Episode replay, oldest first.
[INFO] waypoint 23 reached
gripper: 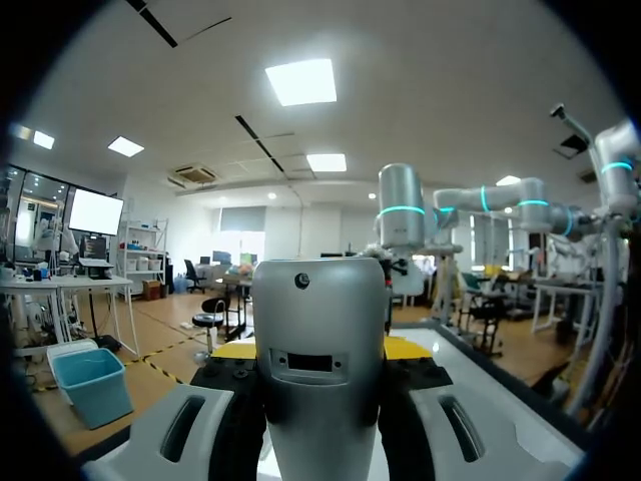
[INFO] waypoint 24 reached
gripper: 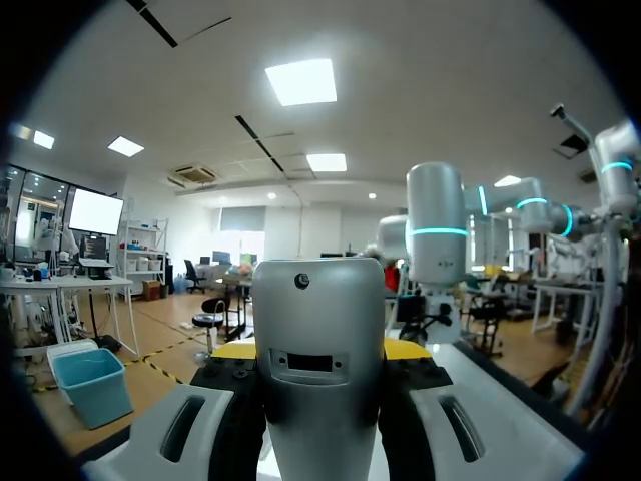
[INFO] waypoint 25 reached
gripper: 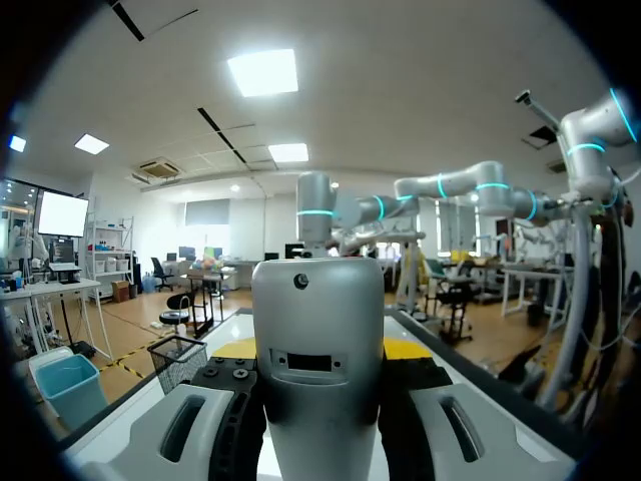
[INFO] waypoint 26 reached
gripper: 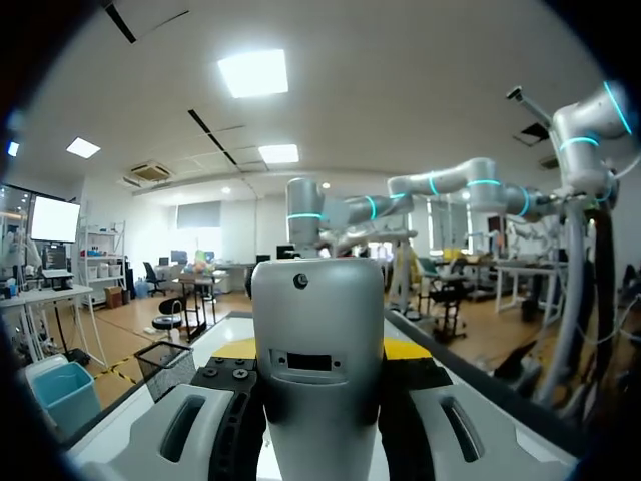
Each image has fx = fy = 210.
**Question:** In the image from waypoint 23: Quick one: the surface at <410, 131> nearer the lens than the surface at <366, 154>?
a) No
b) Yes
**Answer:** b

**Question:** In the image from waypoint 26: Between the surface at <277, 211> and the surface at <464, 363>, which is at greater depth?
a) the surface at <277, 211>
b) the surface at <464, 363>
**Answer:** a

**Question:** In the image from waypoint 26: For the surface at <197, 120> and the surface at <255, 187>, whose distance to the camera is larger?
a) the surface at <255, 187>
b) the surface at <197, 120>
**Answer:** a

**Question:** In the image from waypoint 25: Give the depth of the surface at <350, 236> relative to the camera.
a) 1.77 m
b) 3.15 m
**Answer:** a

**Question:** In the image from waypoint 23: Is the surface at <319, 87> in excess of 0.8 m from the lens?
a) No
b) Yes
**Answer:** b

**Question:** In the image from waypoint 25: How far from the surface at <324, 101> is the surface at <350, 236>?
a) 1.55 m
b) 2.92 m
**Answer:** a

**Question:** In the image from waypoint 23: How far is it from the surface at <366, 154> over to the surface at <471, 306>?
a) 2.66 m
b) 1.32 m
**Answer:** a

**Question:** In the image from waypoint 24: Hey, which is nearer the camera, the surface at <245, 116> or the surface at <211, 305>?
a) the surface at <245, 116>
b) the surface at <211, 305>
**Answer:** b

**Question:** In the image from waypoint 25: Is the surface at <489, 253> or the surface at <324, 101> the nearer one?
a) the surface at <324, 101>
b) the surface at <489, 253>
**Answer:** a

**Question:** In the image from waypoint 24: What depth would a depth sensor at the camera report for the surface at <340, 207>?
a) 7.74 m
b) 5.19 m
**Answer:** b

